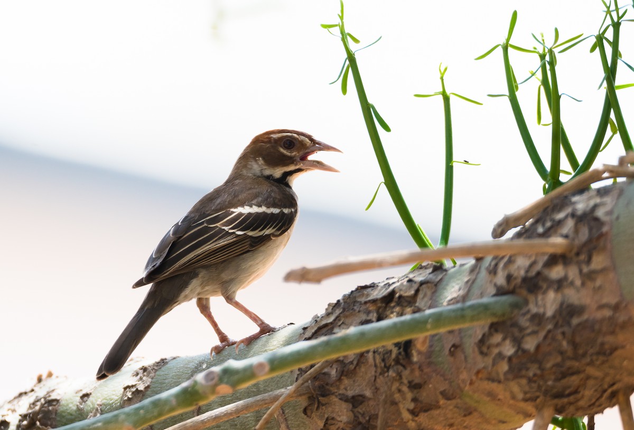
Input: Find the depth of the bird.
Output: 0.474 m.
Input: Find the distance between the green stem located at 381,151 and the camera.
Output: 0.345 m.
Input: Which has more distance from the camera: the spot at 609,221 or the green succulent branch located at 446,155?
Output: The green succulent branch located at 446,155.
Input: Who's closer to the camera, the spot at 246,220 or the spot at 585,369?
Output: The spot at 585,369.
